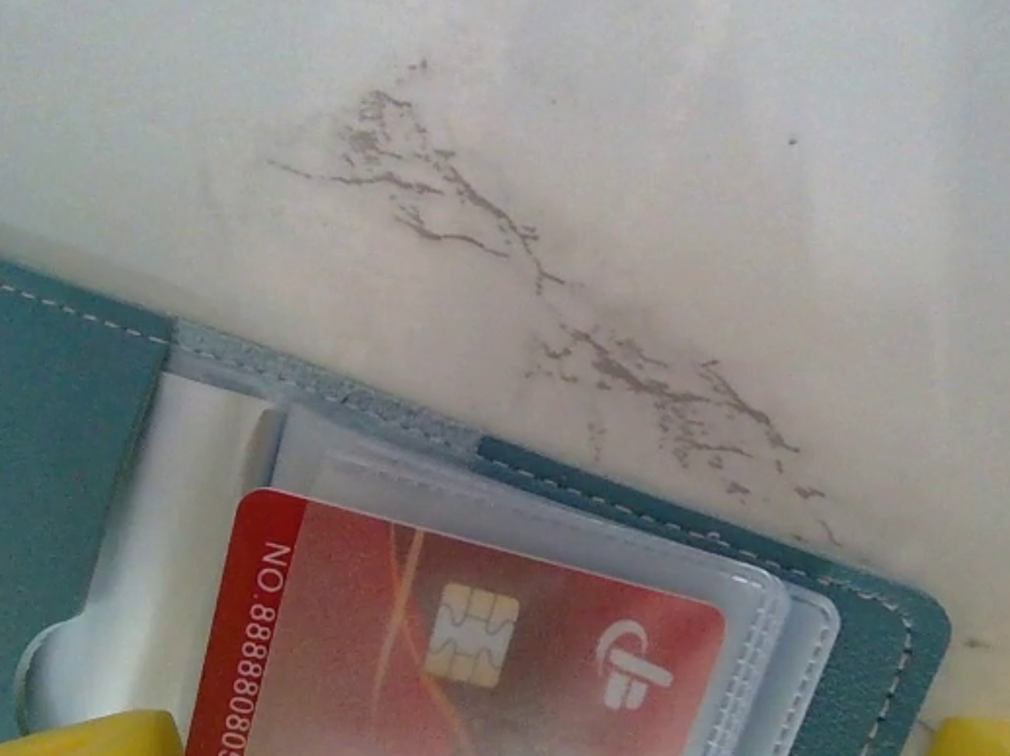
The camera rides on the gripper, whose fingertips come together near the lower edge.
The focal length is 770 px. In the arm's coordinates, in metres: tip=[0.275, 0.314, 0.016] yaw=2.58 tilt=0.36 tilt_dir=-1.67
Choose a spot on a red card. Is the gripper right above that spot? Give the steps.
Red card: pixel (459, 706)
Going straight down, the gripper lands at: (560, 754)
Error right in the image ≈ -0.009 m
Error up in the image ≈ 0.010 m
Image right, in the arm's axes = (cos(yaw), sin(yaw)) = (cos(2.58), sin(2.58)) = (-0.846, 0.533)
Image up, in the arm's axes = (-sin(yaw), cos(yaw)) = (-0.533, -0.846)
Move = error right · image right + error up · image up = -0.009 · (-0.846, 0.533) + 0.010 · (-0.533, -0.846) = (0.002, -0.013) m
Goal = tip + move = (0.275, 0.314) + (0.002, -0.013) = (0.277, 0.301) m
Length of the move = √(0.002² + (-0.013)²) = 0.013 m
Lined up (within 0.02 m)? 0.013 < 0.02, so yes
